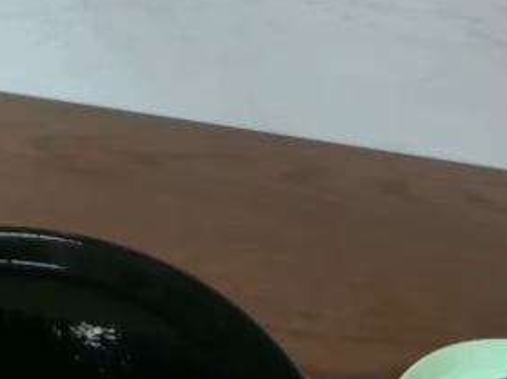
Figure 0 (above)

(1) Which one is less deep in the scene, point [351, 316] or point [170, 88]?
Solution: point [351, 316]
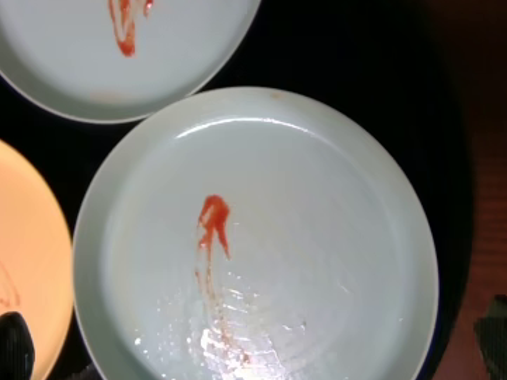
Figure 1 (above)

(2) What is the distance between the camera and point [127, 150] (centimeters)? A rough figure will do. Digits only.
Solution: 24
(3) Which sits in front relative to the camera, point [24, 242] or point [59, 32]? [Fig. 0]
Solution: point [24, 242]
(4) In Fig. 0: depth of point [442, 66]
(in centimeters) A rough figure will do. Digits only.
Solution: 59
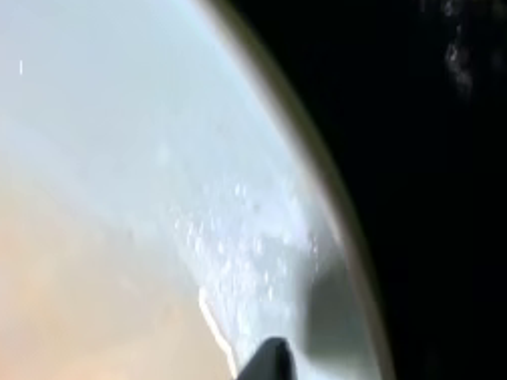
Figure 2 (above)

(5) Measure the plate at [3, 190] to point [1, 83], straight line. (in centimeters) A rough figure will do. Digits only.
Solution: 2
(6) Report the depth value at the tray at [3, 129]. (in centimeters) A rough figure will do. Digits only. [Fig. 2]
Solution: 13
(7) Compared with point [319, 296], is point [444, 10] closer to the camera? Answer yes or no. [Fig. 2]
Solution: yes
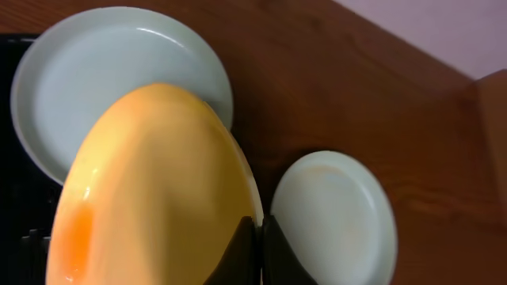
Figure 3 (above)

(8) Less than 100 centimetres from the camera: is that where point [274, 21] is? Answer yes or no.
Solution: yes
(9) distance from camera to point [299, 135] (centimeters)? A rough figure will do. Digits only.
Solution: 35
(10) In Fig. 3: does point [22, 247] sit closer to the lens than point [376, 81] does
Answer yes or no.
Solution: yes
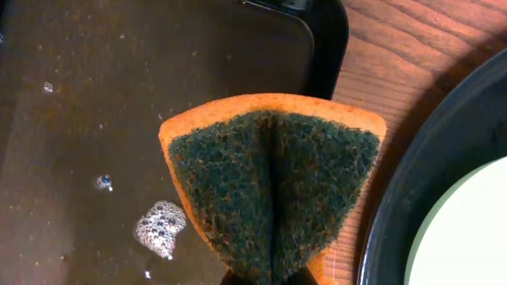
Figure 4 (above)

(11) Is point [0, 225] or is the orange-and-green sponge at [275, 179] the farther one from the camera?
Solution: point [0, 225]
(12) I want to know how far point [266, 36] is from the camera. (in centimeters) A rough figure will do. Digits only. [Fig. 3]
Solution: 38
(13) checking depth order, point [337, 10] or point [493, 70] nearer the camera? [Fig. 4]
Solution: point [337, 10]
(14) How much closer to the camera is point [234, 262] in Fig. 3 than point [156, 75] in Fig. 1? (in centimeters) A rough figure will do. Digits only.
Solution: 19
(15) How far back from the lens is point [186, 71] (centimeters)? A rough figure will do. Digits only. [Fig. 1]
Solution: 24
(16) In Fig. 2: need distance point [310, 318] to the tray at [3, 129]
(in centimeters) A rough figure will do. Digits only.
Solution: 7
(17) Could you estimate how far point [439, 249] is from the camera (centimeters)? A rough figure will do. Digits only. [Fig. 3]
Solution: 40
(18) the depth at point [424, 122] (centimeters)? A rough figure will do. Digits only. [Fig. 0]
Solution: 61
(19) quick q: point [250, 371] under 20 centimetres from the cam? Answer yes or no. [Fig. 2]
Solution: yes
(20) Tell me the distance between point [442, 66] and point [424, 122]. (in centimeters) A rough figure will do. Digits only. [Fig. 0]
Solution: 6
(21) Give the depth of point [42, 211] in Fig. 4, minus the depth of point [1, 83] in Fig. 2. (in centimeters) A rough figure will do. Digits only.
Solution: 7
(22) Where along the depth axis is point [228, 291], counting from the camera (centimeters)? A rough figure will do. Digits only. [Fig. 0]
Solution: 39
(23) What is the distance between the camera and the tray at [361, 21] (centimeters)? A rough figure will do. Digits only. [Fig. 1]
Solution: 23
